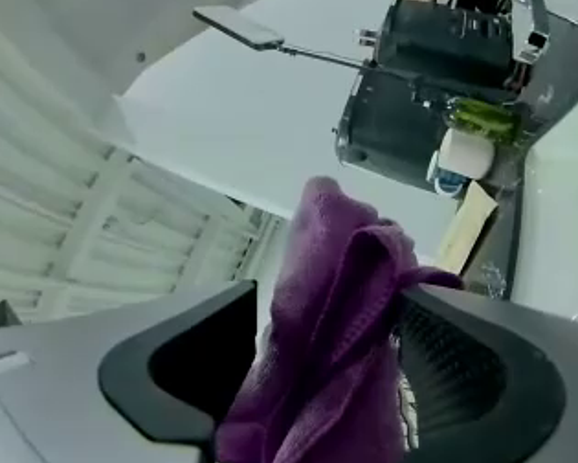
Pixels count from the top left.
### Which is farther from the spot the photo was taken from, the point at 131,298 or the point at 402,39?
The point at 131,298

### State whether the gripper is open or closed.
Closed on a purple cloth

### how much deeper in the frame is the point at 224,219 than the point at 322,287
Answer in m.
Approx. 3.23 m

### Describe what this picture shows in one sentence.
A gripper with dark fingers holds a bunched-up purple cloth in front of a white surface with dark objects and a few smaller items beyond it.

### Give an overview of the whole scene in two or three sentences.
A purple cloth hangs between the two dark fingers of a gripper in the foreground. Behind it is a smooth white surface, with dark boxy objects, a green item and a white rounded item toward the upper right. Pale slatted panels, which look like shutters or blinds, fill the left side.

